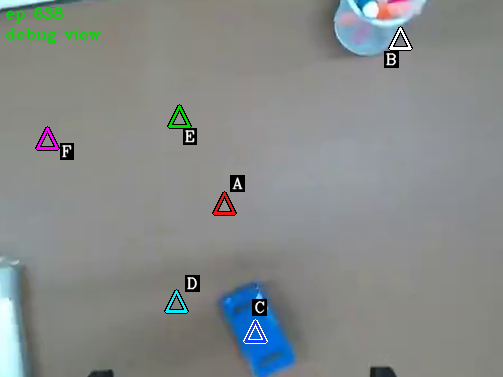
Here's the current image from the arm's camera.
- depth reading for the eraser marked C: 52 cm
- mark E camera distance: 57 cm
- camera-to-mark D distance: 56 cm
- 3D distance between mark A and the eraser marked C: 16 cm
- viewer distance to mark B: 56 cm
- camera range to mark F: 58 cm
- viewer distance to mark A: 56 cm
